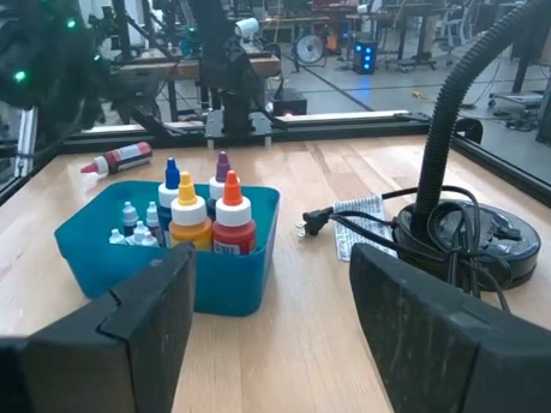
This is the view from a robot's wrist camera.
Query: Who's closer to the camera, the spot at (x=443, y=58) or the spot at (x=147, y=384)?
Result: Pretty sure it's the spot at (x=147, y=384).
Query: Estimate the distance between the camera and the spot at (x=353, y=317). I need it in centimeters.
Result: Its depth is about 32.5 cm.
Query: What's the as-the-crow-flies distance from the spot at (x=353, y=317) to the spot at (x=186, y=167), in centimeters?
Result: They're about 41.3 cm apart.
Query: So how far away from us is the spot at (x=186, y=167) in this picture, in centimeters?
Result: The camera is 64.4 cm from the spot at (x=186, y=167).
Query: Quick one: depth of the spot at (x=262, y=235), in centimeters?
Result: Approximately 38.4 cm.
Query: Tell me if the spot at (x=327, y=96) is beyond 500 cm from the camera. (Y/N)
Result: N
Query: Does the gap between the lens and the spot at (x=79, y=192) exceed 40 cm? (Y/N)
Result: Y
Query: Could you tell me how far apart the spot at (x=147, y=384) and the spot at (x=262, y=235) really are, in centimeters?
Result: 31.7 cm
